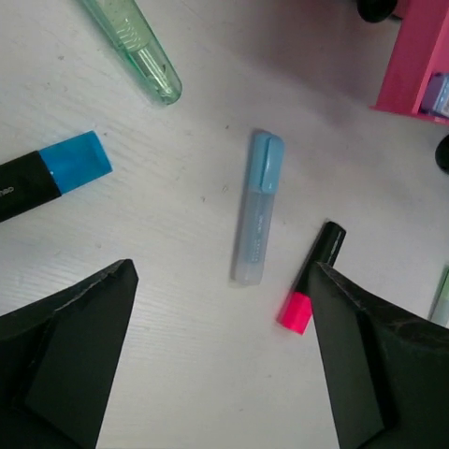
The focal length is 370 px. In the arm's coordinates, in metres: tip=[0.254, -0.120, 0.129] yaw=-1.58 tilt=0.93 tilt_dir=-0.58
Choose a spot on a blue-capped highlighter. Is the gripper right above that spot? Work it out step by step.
Blue-capped highlighter: pixel (17, 182)
Going straight down, the gripper lands at: (127, 233)
Offset right in the image: about -0.061 m
Offset up in the image: about 0.034 m
Image right, in the arm's axes = (cos(yaw), sin(yaw)) = (cos(-1.58), sin(-1.58)) = (-0.009, -1.000)
Image up, in the arm's axes = (-sin(yaw), cos(yaw)) = (1.000, -0.009)
Move = offset right * image right + offset up * image up = -0.061 * (-0.009, -1.000) + 0.034 * (1.000, -0.009) = (0.035, 0.061) m
New position = tip + move = (0.254, -0.120) + (0.035, 0.061) = (0.289, -0.059) m
Distance to move = sqrt(0.035^2 + 0.061^2) = 0.070 m
Lined up (within 0.02 m)? 0.070 >= 0.02, so no
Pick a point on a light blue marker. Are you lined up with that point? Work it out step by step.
Light blue marker: pixel (256, 220)
Going straight down, the gripper lands at: (127, 233)
Offset right in the image: about 0.095 m
Offset up in the image: about 0.004 m
Image right, in the arm's axes = (cos(yaw), sin(yaw)) = (cos(-1.58), sin(-1.58)) = (-0.009, -1.000)
Image up, in the arm's axes = (-sin(yaw), cos(yaw)) = (1.000, -0.009)
Move = offset right * image right + offset up * image up = 0.095 * (-0.009, -1.000) + 0.004 * (1.000, -0.009) = (0.003, -0.095) m
New position = tip + move = (0.254, -0.120) + (0.003, -0.095) = (0.257, -0.215) m
Distance to move = sqrt(0.003^2 + (-0.095)^2) = 0.095 m
Lined up (within 0.02 m)? 0.095 >= 0.02, so no
